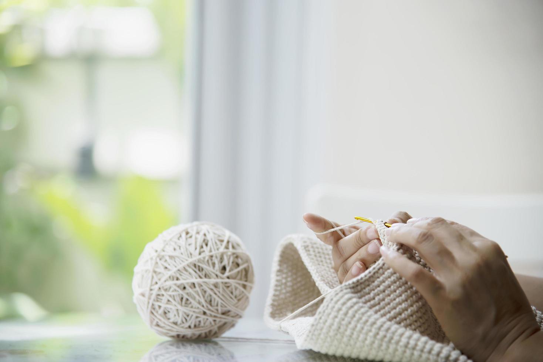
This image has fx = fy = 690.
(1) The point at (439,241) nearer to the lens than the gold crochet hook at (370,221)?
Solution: Yes
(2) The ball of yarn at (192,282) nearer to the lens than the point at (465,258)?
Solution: No
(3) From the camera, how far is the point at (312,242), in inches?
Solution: About 28.1 in
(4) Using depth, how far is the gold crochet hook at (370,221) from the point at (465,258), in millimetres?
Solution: About 128 mm
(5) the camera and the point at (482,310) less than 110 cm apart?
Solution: Yes
